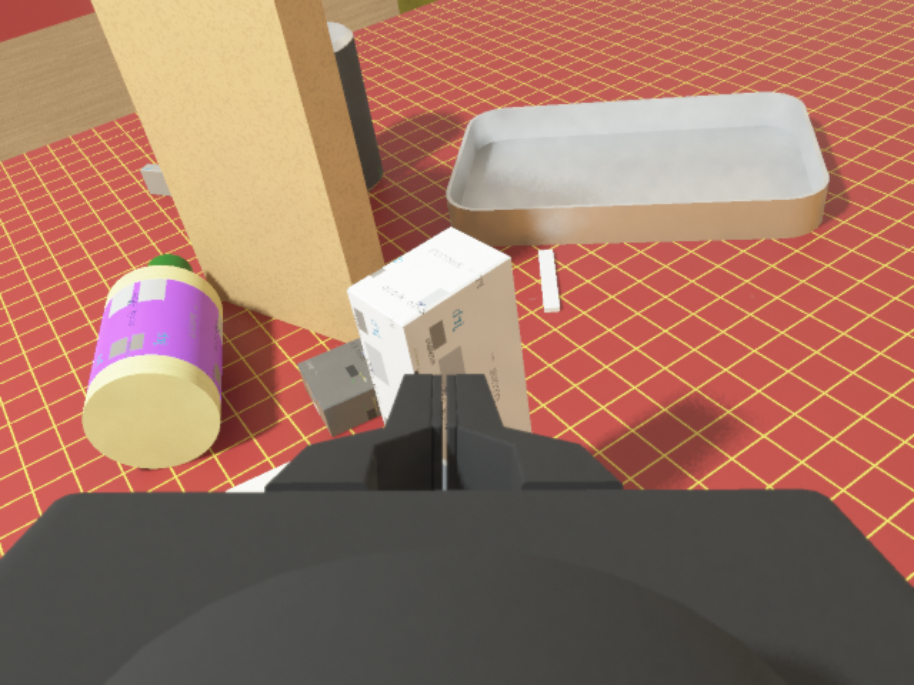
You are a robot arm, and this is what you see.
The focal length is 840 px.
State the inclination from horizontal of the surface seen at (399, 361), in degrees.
90°
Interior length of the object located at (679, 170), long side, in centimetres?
25.0 centimetres
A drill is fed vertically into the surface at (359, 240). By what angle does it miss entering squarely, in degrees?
90°
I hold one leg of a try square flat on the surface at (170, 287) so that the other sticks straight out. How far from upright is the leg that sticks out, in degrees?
27°
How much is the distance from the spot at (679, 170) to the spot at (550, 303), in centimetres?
18.0 centimetres
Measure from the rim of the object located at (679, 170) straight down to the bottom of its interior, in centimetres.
2.7 centimetres
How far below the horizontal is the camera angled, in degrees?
40°
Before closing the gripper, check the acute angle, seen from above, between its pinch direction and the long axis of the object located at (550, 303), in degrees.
88°
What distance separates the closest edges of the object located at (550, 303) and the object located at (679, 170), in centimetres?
1.0 centimetres
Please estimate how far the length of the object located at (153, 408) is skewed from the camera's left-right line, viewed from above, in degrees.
78°
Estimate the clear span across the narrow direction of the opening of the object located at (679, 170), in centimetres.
15.2 centimetres
